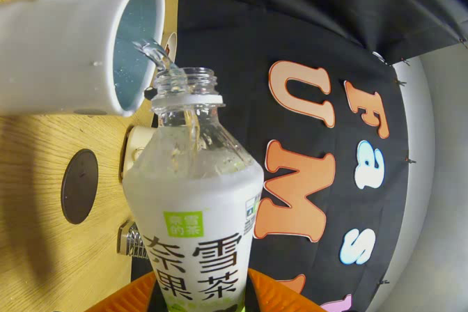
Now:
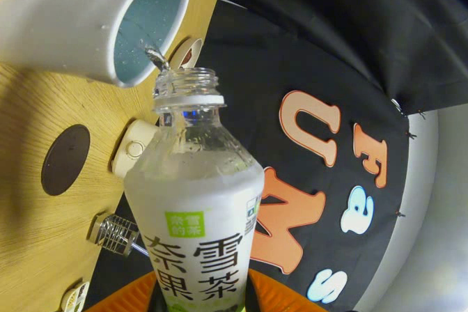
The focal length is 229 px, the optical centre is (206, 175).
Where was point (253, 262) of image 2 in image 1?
[282, 237]
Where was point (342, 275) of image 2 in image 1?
[370, 232]
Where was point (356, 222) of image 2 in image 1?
[370, 176]
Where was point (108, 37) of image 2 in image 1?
[105, 74]
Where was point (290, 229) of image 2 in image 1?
[307, 196]
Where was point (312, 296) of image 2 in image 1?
[345, 258]
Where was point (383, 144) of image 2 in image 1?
[376, 96]
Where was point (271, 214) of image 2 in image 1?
[285, 186]
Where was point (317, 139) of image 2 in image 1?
[312, 103]
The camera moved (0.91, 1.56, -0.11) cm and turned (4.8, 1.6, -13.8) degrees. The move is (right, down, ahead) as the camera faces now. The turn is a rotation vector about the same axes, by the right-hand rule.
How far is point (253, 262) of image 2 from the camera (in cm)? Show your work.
In image 1: (282, 237)
Lens distortion: too large to triangulate
Depth by eye ≈ 68.1 cm
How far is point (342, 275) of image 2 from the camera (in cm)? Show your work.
In image 1: (370, 232)
Lens distortion: too large to triangulate
Depth by eye ≈ 79.3 cm
